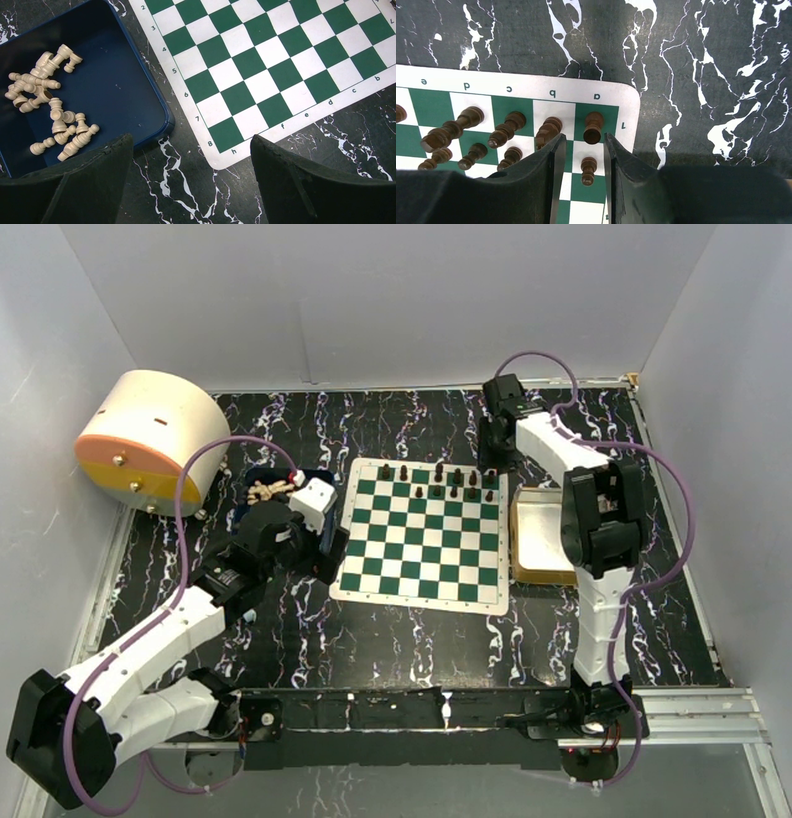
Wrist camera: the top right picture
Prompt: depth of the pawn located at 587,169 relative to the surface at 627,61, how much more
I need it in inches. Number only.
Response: 1.0

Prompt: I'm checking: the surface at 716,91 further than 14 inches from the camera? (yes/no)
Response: No

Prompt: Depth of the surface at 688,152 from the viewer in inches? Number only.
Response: 7.4

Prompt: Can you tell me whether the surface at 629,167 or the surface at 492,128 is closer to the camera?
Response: surface at 629,167

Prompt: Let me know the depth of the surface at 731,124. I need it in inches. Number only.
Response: 6.9

